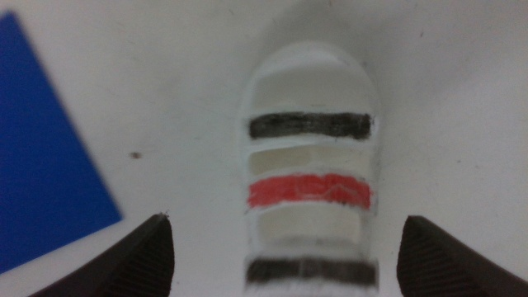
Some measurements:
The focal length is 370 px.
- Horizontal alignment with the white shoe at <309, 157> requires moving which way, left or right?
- right
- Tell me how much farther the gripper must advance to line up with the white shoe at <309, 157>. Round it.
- 1 in
